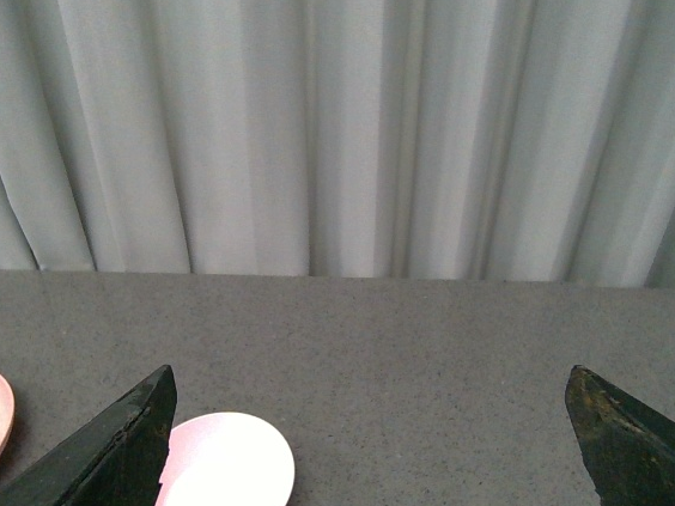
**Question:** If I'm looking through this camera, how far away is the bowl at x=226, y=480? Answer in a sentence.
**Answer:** The bowl at x=226, y=480 sits 39.4 cm from the camera.

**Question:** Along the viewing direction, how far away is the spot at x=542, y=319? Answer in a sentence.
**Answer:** The distance from the camera to the spot at x=542, y=319 is 60.1 cm.

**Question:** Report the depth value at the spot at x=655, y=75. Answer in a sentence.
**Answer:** Measured from the camera, the spot at x=655, y=75 is 58.0 cm away.

